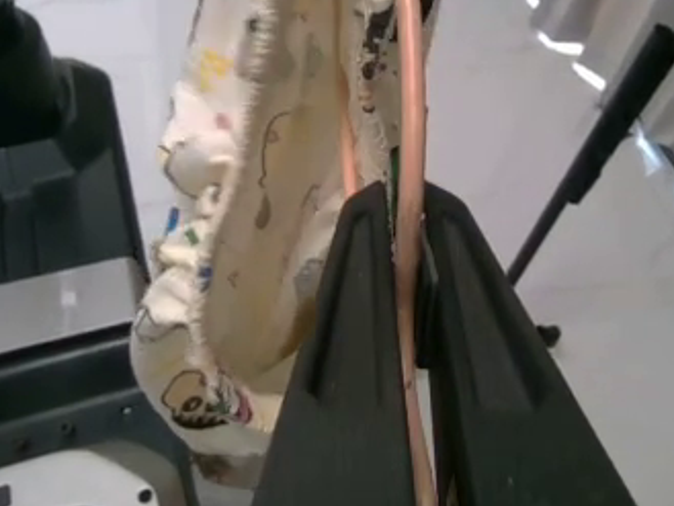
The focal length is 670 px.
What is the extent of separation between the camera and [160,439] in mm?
398

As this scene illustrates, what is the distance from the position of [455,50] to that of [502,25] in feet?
0.789

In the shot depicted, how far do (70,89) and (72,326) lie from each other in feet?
0.637

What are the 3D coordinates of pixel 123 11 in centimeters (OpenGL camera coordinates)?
(-56.4, 63.9, -171.7)

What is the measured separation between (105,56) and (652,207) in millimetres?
1415

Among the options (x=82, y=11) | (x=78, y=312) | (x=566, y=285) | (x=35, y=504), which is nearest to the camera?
(x=35, y=504)

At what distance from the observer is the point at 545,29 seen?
204.4 centimetres

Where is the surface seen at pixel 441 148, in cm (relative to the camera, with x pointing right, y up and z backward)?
(26.0, 26.2, -164.3)

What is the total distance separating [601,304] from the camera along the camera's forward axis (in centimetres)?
143.9

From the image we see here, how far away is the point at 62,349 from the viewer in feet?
1.316

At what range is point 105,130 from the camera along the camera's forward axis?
1.614ft

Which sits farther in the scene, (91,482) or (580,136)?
(580,136)

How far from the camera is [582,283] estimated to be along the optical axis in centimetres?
146.4

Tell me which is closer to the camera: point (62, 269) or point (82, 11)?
point (62, 269)

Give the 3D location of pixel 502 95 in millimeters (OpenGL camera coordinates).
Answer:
(464, 443, -1830)

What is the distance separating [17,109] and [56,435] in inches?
8.64

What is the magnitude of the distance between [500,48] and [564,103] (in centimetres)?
27.3

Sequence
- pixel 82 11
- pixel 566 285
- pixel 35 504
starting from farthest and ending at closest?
pixel 82 11, pixel 566 285, pixel 35 504

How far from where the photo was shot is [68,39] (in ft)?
5.288

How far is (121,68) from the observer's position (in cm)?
159.5

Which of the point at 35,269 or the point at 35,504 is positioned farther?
the point at 35,269

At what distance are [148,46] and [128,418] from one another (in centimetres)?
144.2

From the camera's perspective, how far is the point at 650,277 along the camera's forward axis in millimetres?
1508
